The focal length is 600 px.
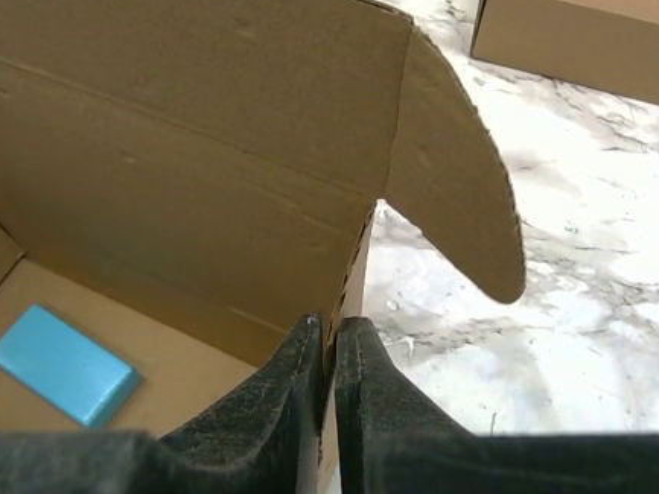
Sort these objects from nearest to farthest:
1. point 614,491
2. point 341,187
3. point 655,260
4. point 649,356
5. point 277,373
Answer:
point 614,491 → point 277,373 → point 341,187 → point 649,356 → point 655,260

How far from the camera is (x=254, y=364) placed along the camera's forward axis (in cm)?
26.2

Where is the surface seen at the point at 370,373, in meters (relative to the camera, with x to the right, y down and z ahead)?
(0.007, 0.022, 0.102)

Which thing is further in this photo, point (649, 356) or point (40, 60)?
point (649, 356)

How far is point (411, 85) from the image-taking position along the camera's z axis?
11.2 centimetres

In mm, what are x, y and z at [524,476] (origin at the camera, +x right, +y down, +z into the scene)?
(11, 13, 32)

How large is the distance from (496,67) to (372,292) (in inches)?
6.54

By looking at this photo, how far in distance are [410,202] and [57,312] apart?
206 millimetres

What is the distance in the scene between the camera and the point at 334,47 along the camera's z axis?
4.45 inches

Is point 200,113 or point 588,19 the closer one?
point 200,113

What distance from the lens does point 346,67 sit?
115 mm

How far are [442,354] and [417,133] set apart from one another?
0.550 feet

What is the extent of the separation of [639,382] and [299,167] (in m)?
0.203

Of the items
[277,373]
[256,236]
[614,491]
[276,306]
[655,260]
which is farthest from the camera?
[655,260]

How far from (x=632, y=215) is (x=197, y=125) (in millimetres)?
244

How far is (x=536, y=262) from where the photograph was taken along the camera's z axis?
289 mm

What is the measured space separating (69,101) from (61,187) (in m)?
0.051

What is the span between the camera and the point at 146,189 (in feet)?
0.589

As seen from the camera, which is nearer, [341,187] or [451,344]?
[341,187]

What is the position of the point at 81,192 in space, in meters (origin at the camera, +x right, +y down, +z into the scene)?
(-0.081, -0.018, 0.200)

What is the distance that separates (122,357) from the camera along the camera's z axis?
0.879ft

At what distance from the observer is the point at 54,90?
0.523 feet

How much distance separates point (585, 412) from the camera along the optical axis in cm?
25.3
